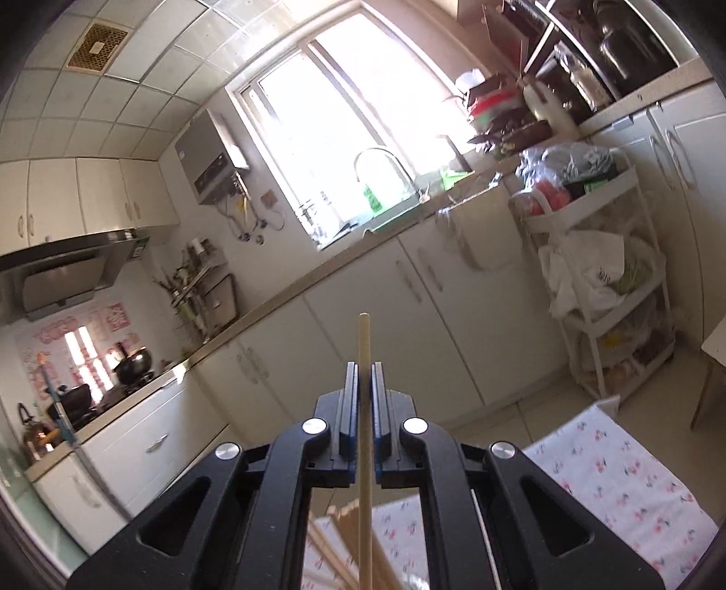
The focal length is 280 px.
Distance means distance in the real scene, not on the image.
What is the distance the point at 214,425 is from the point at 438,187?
1.55 m

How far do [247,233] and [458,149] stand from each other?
1.23 metres

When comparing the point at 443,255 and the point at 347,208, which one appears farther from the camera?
the point at 347,208

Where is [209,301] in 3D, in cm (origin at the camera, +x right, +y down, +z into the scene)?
(-95.3, -1.5, 151.9)

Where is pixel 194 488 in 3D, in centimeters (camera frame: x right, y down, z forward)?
(-4.4, 4.7, 4.9)

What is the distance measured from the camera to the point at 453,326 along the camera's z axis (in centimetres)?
84.9

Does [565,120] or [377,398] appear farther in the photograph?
[565,120]

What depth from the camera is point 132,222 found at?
3.911 ft

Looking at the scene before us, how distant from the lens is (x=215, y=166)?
1.27 meters

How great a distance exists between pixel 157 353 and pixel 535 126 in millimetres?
2263

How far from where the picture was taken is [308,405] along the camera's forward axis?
105.7 centimetres

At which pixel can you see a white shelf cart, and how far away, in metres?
[603,281], 0.466 metres

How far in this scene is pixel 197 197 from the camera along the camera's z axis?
4.389 feet

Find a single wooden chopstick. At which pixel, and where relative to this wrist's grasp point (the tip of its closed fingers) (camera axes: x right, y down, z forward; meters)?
[365,363], offset (-0.001, -0.009, -0.002)

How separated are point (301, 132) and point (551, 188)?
4.672 ft

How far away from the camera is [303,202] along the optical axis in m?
1.47

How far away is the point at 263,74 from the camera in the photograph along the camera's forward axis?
1327 millimetres

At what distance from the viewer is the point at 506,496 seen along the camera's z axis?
0.159ft

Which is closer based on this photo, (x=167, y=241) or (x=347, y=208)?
(x=347, y=208)
